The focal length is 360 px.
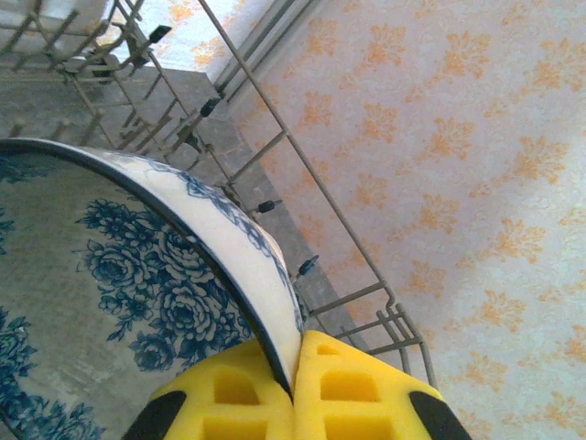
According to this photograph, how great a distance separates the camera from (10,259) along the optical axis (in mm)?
115

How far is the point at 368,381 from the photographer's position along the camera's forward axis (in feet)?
0.229

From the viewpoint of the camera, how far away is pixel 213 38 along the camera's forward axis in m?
0.487

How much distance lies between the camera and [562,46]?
35.5 centimetres

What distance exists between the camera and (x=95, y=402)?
12.7 cm

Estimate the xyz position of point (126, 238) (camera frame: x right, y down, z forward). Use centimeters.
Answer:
(-5.8, 0.7, 12.1)

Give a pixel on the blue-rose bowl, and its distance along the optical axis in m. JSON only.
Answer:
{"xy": [137, 276], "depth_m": 0.128}

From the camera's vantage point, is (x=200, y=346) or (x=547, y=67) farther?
(x=547, y=67)

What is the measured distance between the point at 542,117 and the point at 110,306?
435 mm

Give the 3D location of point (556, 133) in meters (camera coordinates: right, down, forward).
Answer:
(0.274, -0.088, 0.374)

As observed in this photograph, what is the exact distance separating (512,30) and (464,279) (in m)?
0.291

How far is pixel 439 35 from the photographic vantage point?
0.412m

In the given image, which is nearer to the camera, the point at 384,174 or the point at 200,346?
the point at 200,346

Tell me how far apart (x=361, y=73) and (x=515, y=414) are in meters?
0.494

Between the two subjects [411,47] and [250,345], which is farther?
[411,47]

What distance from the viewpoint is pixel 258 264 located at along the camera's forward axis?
0.075 m

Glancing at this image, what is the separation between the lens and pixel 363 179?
20.02 inches

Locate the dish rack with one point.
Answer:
[285,130]

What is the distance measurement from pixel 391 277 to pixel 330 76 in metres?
0.299
